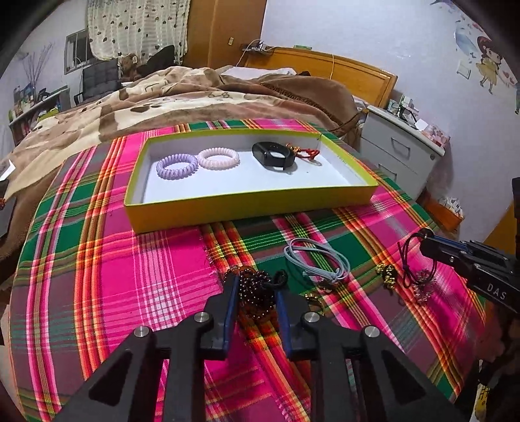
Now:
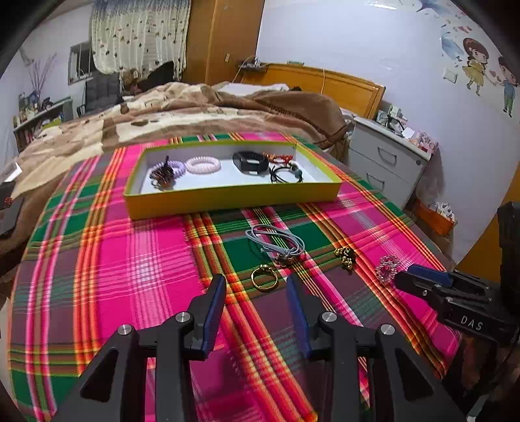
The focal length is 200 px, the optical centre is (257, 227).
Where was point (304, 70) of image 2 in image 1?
[312, 54]
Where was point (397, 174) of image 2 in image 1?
[410, 167]
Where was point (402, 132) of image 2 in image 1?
[415, 124]
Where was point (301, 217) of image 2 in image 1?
[338, 226]
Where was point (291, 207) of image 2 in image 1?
[326, 213]
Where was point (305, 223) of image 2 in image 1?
[343, 234]
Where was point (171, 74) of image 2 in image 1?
[172, 58]
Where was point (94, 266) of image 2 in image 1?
[96, 299]
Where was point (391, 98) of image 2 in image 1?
[402, 88]
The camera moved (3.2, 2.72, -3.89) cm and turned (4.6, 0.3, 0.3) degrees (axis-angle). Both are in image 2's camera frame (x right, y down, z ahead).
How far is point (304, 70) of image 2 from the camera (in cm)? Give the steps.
In image 1: (312, 54)
Lens distortion: too large to triangulate
Estimated depth ≈ 119.7 cm
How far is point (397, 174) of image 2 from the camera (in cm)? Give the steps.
In image 1: (410, 167)
Lens distortion: too large to triangulate
Estimated depth ≈ 71.6 cm
